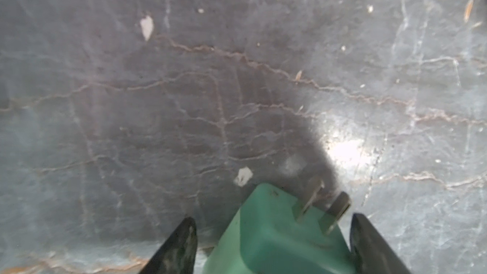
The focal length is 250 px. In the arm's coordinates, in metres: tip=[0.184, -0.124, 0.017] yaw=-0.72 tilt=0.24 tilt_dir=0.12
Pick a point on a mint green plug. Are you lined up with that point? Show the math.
Mint green plug: pixel (276, 262)
Going straight down, the gripper lands at: (268, 240)
Offset right in the image: about -0.001 m
Offset up in the image: about 0.011 m (measured parallel to the ground, though from here the point appears below the landing spot)
Image right, in the arm's axes = (cos(yaw), sin(yaw)) = (cos(-0.72), sin(-0.72)) = (0.752, -0.659)
Image up, in the arm's axes = (-sin(yaw), cos(yaw)) = (0.659, 0.752)
Move = offset right * image right + offset up * image up = -0.001 * (0.752, -0.659) + 0.011 * (0.659, 0.752) = (0.006, 0.009) m
Target = tip + move = (0.184, -0.124) + (0.006, 0.009) = (0.190, -0.115) m
Distance to move = sqrt(0.006^2 + 0.009^2) = 0.011 m
Lined up (within 0.02 m)? 0.011 < 0.02, so yes
